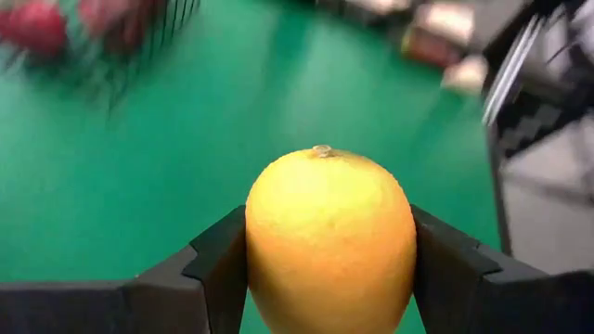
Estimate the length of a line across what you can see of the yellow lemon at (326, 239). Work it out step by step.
Physical size ≈ 4.8 cm
Edge pixels: (247, 239), (415, 239)
Size in pixels = 415 - 247 = 168 px
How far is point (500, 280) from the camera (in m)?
0.059
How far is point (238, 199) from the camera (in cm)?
33.6
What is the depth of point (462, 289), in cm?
6.9
